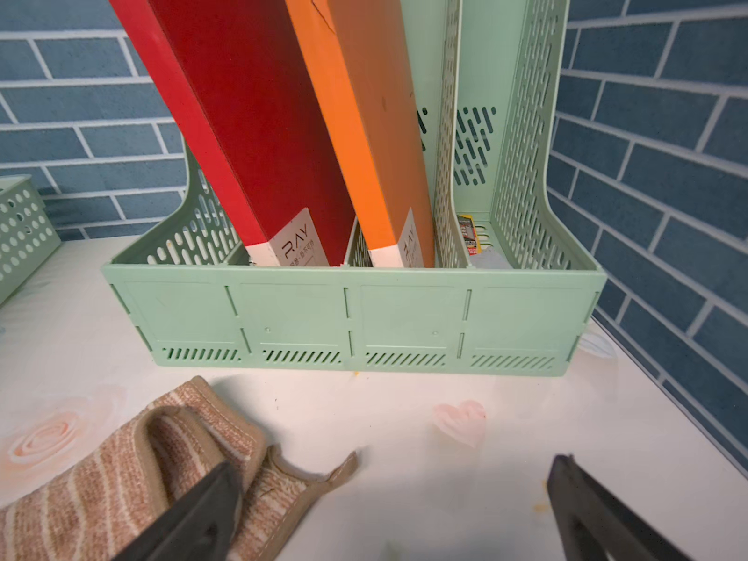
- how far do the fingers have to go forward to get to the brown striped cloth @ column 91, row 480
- Approx. 4.4 cm.
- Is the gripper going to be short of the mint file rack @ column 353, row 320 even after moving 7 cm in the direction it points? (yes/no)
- Yes.
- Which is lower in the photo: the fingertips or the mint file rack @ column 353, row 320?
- The fingertips.
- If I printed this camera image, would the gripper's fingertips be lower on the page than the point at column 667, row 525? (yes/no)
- No.
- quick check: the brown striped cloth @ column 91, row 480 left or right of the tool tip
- Left.
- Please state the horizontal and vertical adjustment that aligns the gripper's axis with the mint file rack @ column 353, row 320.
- 2.2 cm left / 3.2 cm down.
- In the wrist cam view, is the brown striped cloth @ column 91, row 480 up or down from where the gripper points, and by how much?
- 7.3 cm down.
